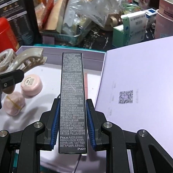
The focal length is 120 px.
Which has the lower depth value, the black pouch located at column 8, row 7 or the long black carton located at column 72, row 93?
the long black carton
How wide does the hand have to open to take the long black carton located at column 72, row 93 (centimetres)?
2.4 centimeters
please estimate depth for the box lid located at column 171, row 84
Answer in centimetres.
10.7 centimeters
